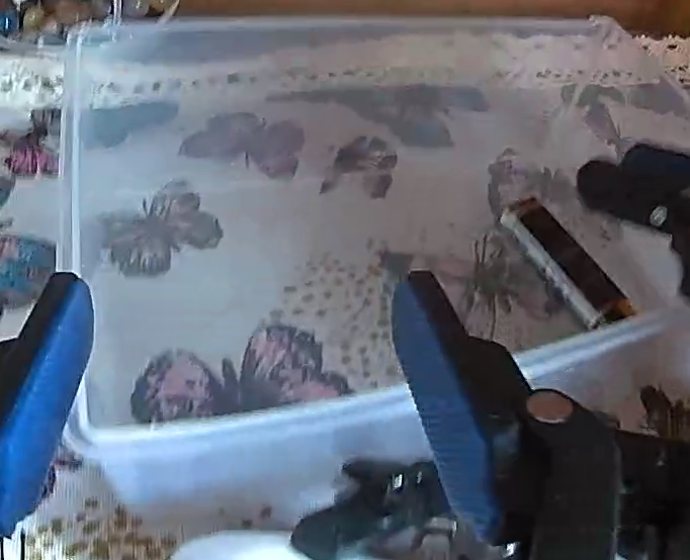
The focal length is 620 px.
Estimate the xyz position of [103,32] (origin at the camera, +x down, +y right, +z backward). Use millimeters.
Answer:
(-87, -86, -197)

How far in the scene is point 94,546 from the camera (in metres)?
0.162

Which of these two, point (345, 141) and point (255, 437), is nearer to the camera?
point (255, 437)

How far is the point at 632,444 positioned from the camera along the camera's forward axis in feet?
0.266

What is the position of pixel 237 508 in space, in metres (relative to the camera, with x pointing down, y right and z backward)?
(0.071, -0.030, -0.180)

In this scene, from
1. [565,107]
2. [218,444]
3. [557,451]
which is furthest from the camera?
[565,107]

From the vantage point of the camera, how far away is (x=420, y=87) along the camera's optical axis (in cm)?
33.2

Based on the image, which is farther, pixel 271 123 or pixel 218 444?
pixel 271 123

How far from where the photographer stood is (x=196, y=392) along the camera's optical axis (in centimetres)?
20.1

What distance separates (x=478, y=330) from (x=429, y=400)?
0.150 meters

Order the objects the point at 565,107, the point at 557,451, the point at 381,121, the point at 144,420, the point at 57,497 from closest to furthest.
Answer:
the point at 557,451, the point at 57,497, the point at 144,420, the point at 381,121, the point at 565,107

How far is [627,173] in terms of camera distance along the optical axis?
190 mm

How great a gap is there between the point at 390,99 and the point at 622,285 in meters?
0.155

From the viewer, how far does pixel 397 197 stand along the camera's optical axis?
0.277 metres

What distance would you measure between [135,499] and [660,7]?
527 millimetres

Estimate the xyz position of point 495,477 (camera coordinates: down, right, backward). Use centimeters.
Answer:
(2.6, 1.9, -7.5)

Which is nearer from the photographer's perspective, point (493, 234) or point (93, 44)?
point (93, 44)

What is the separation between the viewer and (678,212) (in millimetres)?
160

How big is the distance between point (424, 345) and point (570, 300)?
16.9 cm

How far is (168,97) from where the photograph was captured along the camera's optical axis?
0.286 meters

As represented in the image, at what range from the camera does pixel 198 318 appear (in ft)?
0.719

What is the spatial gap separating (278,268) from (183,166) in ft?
0.225

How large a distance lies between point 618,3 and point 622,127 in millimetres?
173
